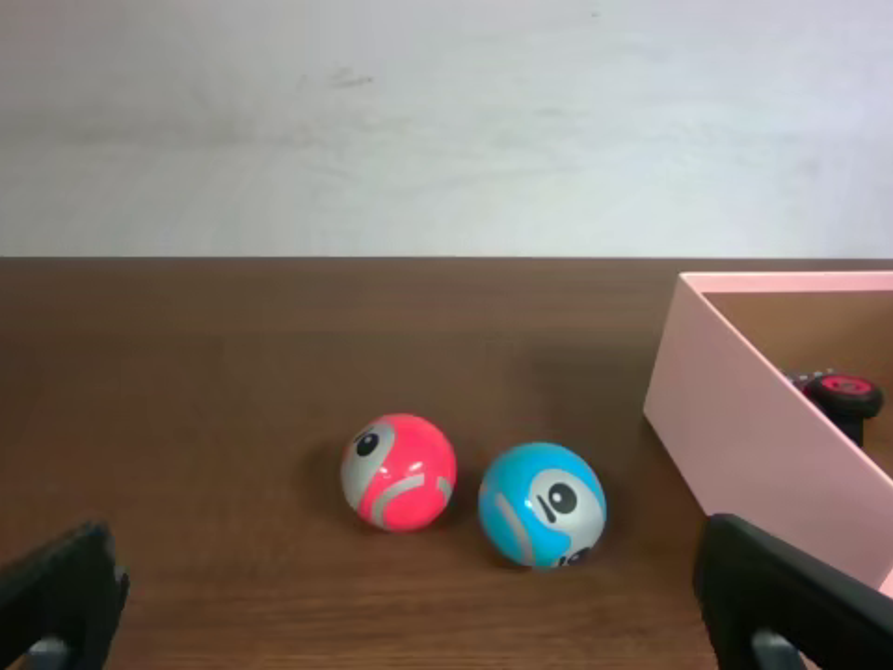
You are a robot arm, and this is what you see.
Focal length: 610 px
How far the fingers are from the blue ball?
=> The separation between the fingertips and the blue ball measures 18.6 cm.
